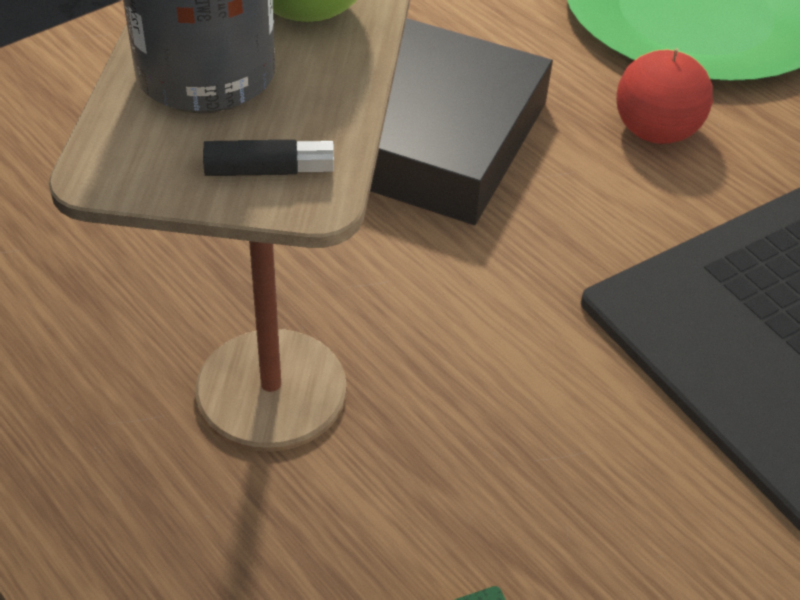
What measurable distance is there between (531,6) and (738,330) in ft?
1.285

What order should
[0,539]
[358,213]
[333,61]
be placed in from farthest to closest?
[0,539] > [333,61] > [358,213]

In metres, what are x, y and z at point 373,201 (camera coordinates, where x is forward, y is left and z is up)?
(0.818, 0.019, 0.070)

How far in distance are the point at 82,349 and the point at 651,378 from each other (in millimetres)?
355

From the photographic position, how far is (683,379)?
704 mm

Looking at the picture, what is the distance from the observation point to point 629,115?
0.848 m

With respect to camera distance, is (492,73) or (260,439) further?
(492,73)

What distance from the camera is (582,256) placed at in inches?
31.07

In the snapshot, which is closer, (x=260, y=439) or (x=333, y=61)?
(x=333, y=61)

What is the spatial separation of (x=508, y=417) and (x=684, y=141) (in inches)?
12.06

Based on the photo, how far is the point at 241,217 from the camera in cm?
45.8

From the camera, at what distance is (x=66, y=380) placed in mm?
700

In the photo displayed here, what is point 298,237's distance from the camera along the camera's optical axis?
454 millimetres

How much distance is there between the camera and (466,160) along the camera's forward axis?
0.787 m

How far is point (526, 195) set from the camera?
82.9 centimetres

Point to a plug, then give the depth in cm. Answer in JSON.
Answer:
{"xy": [266, 157], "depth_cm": 46.7}

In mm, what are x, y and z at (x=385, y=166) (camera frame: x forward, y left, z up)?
(801, 10, 93)

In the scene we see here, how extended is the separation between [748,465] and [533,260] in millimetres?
204
